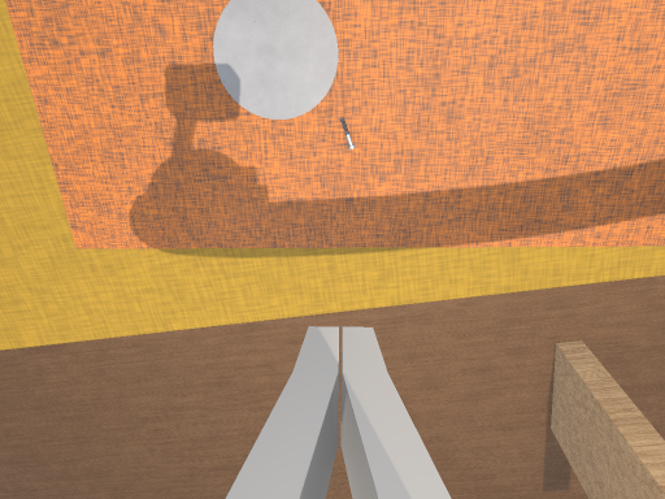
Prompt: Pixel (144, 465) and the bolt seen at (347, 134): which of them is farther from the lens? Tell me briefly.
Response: Pixel (144, 465) is further.

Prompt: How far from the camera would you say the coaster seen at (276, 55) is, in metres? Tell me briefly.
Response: Approximately 0.35 m.

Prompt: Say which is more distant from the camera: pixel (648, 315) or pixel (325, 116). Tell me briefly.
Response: Pixel (648, 315), it's more distant.

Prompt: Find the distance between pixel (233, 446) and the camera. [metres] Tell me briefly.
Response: I'd say 1.76 m.

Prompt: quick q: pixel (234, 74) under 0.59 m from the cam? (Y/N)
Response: Y

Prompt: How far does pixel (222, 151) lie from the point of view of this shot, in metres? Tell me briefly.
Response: Depth: 0.39 m.

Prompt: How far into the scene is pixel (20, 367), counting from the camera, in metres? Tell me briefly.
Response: Looks like 1.64 m.

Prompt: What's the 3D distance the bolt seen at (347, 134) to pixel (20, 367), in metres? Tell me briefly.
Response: I get 1.83 m.

